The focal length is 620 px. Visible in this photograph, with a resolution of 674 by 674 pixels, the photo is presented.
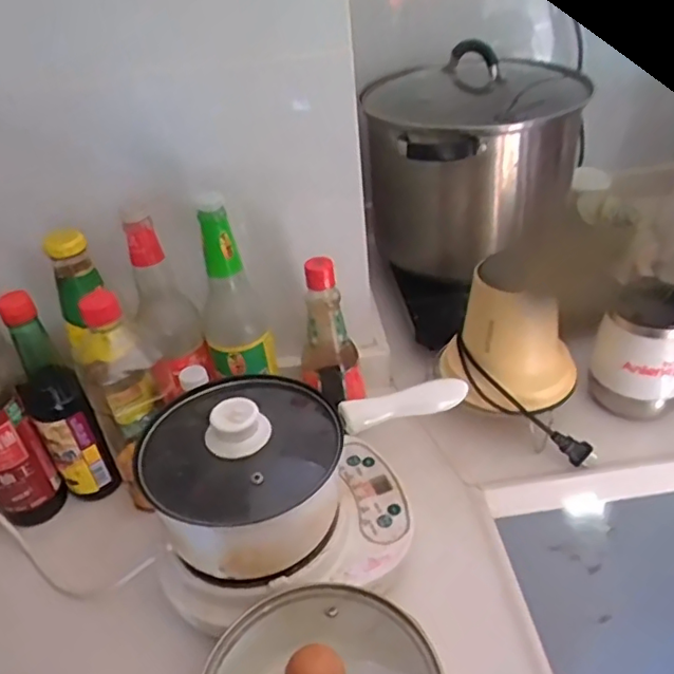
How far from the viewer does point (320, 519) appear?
522 mm

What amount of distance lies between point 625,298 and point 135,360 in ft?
1.753

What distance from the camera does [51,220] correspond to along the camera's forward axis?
0.659 metres

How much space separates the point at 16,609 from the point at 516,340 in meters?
0.585

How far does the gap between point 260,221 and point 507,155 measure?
1.123 feet

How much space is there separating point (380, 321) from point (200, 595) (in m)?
0.405

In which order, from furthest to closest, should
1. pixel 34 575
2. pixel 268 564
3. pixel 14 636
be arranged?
pixel 34 575 → pixel 14 636 → pixel 268 564

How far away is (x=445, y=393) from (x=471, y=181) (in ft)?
1.099

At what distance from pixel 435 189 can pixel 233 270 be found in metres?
0.316

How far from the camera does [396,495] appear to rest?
59.1 centimetres

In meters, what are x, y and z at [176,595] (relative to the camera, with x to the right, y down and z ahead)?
(-0.135, 0.218, 0.526)

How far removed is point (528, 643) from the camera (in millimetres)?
523

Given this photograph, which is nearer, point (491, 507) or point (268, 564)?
point (268, 564)

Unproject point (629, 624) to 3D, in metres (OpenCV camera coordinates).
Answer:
(0.449, 0.442, 0.957)

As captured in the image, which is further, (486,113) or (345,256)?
(486,113)

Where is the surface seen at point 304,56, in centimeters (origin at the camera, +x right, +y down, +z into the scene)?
(-3.3, -28.6, 63.5)

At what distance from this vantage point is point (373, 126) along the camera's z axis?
0.813 metres

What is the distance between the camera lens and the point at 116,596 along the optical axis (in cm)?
56.2

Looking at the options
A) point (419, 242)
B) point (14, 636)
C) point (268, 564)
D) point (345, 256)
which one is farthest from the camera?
point (419, 242)

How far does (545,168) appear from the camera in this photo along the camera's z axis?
2.621 feet

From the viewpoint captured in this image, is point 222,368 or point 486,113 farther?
point 486,113

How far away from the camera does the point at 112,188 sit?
64.3cm

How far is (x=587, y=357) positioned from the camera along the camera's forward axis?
70.8cm
